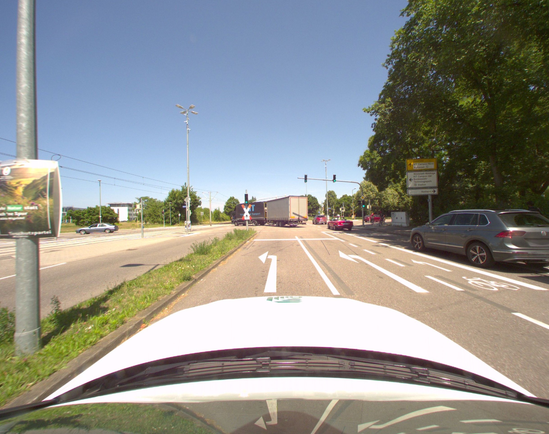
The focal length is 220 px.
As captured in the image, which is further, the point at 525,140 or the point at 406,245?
the point at 525,140

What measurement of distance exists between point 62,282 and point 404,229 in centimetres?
2058

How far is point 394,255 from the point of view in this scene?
7.96 metres

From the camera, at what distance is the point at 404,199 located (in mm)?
62953

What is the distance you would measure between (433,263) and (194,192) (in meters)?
57.3

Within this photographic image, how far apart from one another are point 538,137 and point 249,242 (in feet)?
46.9

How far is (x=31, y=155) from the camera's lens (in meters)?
2.48

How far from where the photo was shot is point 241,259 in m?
7.62

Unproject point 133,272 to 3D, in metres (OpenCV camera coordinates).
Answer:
(-3.99, 1.55, 6.38)

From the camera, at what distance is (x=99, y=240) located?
63.7 ft

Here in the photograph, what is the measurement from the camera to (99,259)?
873cm

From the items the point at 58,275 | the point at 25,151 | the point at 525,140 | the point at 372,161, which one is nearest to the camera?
the point at 25,151

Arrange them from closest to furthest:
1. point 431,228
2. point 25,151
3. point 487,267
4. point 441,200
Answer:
point 25,151 → point 487,267 → point 431,228 → point 441,200

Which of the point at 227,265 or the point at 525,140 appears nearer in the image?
the point at 227,265

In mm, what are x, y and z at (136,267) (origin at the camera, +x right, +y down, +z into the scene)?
(-4248, 1540, 6938)

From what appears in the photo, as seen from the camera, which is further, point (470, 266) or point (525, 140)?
point (525, 140)

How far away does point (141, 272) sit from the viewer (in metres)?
6.26

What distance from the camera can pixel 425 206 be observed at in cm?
1857

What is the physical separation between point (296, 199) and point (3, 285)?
22.7 m

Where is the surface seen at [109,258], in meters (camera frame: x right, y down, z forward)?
(-6.59, 1.62, 9.02)

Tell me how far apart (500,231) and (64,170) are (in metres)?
8.85

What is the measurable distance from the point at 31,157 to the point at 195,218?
63497 millimetres

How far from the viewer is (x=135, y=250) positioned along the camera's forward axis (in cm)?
1136
